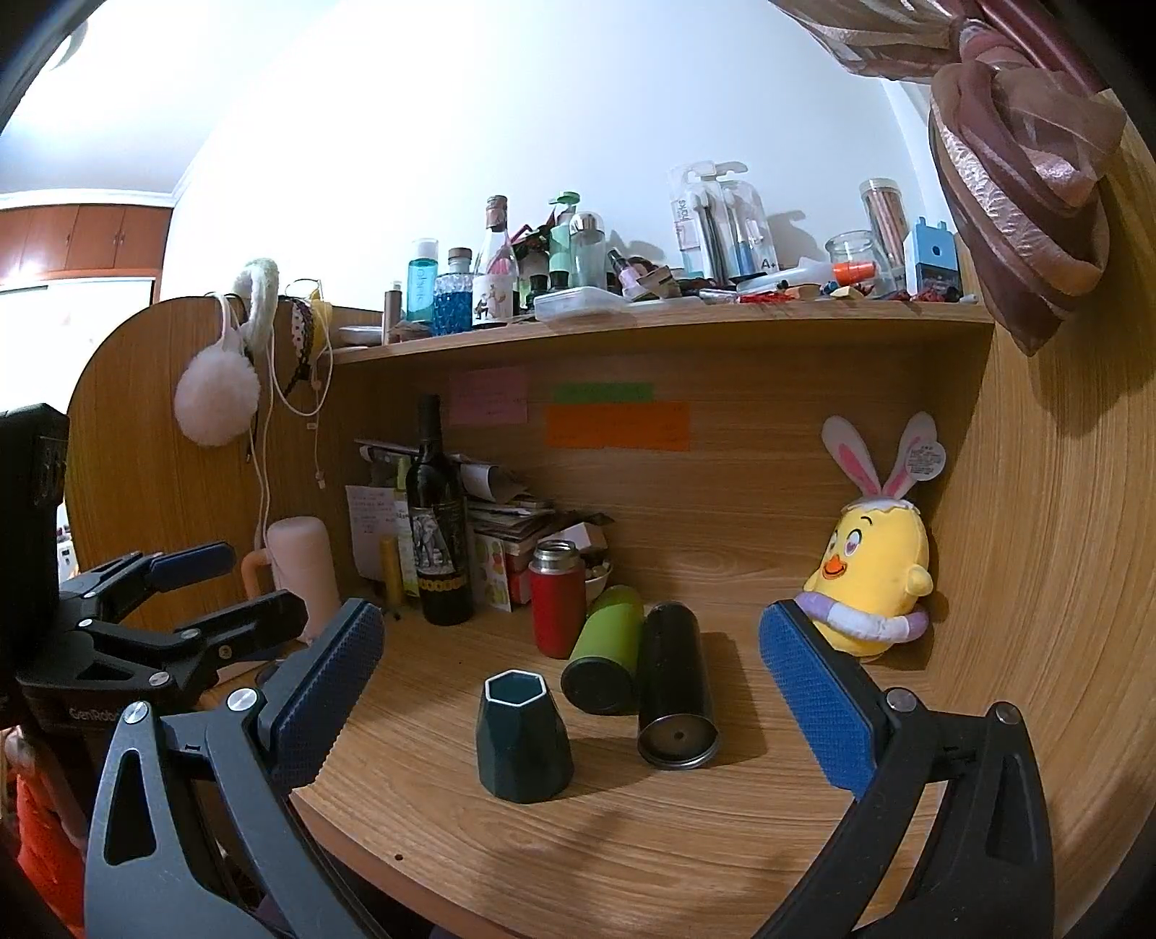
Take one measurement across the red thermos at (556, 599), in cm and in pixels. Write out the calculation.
True size ≈ 6.0 cm
Opposite edges: (531, 600), (586, 598)
Size in pixels = √((586 − 531)² + (600 − 598)²) = 55 px
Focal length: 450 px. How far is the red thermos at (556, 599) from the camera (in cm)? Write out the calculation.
Depth = focal length × true size ÷ size in pixels = 450 × 6.0 ÷ 55 = 49.1 cm
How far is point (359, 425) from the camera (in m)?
0.635
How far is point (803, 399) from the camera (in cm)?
50.1
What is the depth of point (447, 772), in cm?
29.5
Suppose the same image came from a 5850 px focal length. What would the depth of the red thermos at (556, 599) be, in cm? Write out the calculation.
Depth = focal length × true size ÷ size in pixels = 5850 × 6.0 ÷ 55 = 638.2 cm
